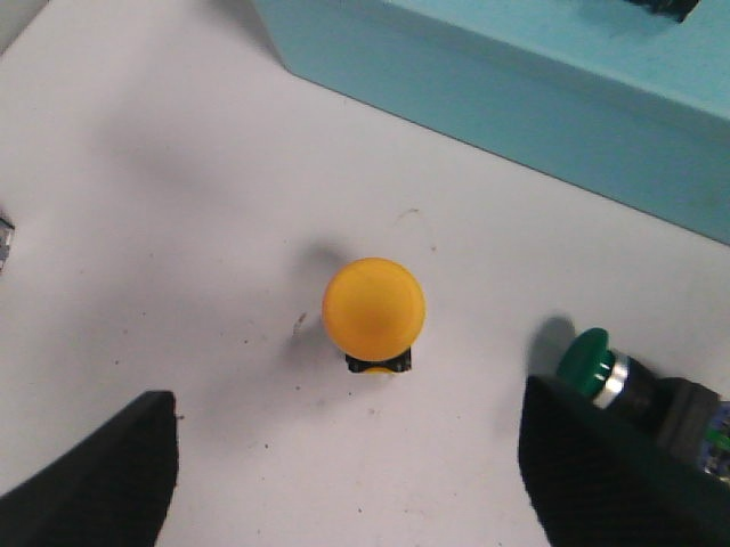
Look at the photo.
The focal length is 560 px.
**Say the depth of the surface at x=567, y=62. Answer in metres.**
0.199 metres

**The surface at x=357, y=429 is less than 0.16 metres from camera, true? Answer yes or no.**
No

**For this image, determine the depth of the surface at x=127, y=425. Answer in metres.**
0.086 metres

